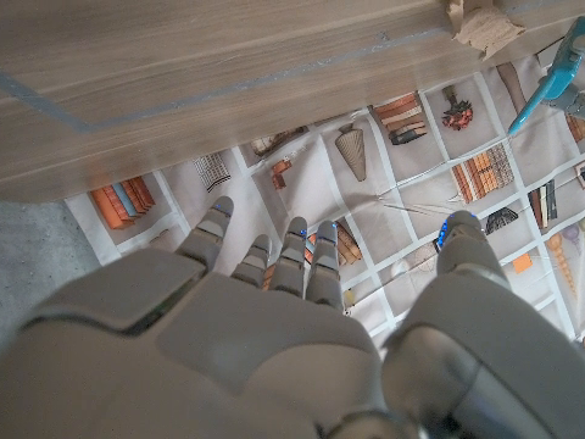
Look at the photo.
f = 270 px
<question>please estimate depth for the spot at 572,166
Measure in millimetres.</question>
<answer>748</answer>
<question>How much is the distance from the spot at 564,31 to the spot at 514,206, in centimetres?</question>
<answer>42</answer>
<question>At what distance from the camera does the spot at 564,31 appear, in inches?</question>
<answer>26</answer>
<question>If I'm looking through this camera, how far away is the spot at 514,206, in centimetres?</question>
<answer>73</answer>
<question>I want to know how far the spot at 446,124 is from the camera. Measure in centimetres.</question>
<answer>71</answer>
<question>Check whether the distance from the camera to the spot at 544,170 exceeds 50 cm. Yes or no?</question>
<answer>yes</answer>
